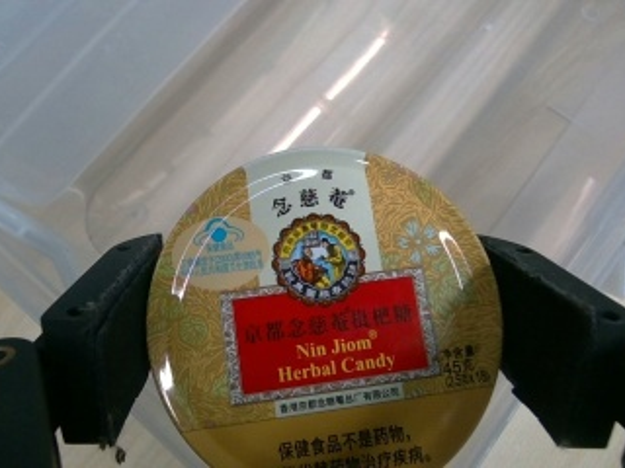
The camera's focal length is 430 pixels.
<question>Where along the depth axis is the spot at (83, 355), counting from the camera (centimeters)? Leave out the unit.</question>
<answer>6.3</answer>
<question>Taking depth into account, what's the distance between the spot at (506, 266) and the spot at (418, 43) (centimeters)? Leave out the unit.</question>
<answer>19.3</answer>
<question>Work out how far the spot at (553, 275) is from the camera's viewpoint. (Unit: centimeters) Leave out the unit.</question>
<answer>8.1</answer>
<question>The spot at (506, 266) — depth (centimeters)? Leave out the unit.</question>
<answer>8.8</answer>
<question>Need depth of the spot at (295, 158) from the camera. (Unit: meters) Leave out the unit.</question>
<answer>0.082</answer>
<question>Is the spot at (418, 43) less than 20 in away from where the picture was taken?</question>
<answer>Yes.</answer>
